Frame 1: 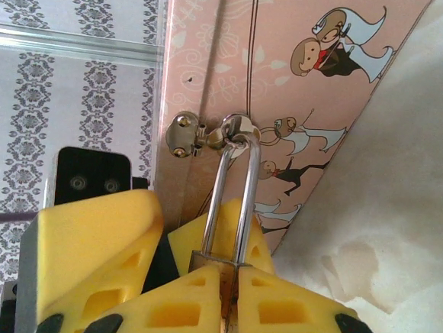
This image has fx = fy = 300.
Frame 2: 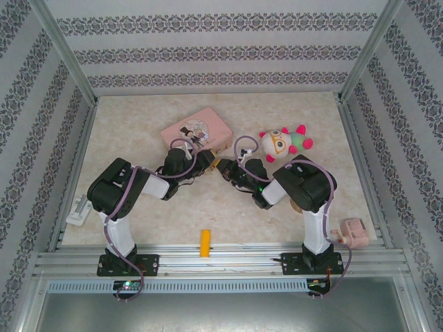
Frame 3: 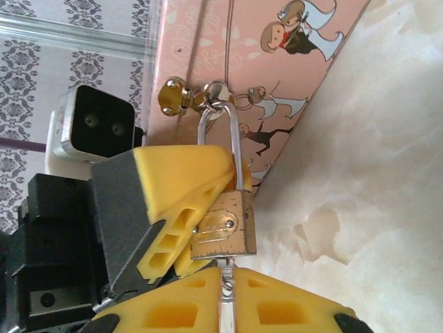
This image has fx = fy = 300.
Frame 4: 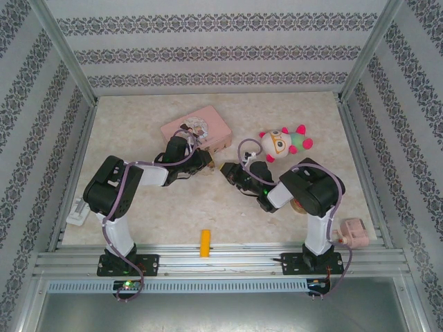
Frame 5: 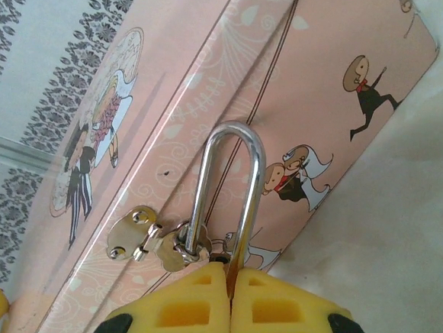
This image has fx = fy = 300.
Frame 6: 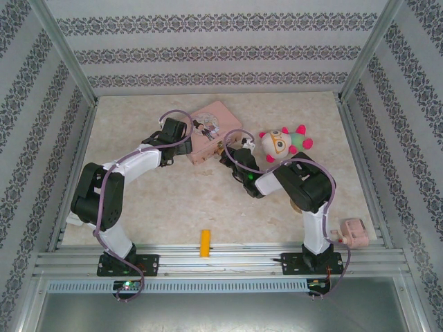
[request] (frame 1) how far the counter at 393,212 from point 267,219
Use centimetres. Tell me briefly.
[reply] Roughly 7.8 cm in a straight line.
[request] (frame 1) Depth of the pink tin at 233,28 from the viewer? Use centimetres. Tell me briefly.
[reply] About 9.5 cm.
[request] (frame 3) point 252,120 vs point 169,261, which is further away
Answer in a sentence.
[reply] Point 252,120 lies farther out.
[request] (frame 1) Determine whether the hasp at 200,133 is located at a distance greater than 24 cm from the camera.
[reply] No
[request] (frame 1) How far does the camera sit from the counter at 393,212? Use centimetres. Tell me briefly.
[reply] Roughly 11.0 cm.
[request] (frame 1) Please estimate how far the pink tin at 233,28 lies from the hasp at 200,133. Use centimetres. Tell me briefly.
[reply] About 4.0 cm.
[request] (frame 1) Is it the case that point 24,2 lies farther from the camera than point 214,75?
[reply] Yes
